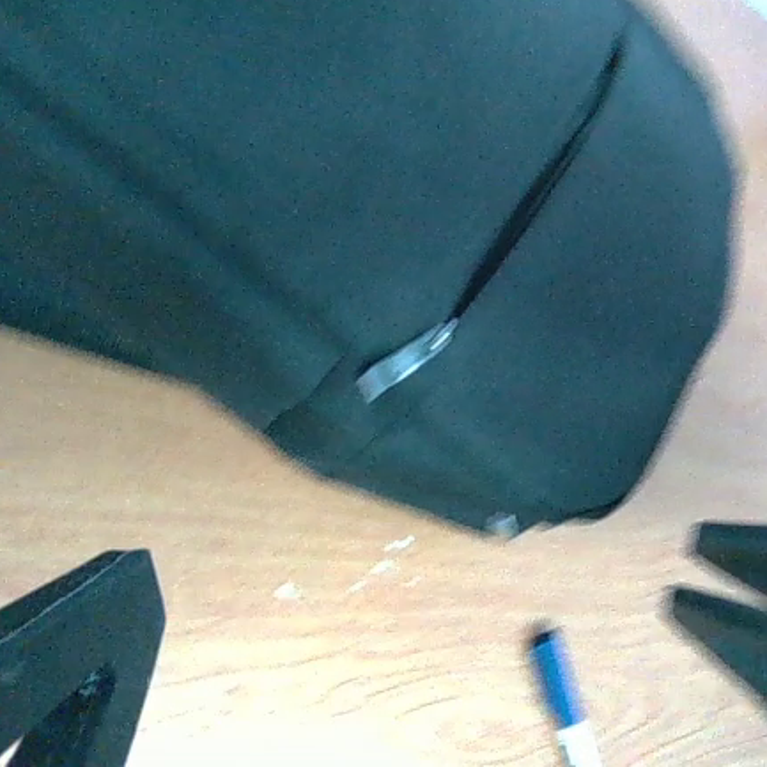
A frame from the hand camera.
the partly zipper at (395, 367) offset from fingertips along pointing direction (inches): 5.1
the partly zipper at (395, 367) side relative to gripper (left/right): left
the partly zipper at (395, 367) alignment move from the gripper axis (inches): 1.0 to the left and 1.2 down
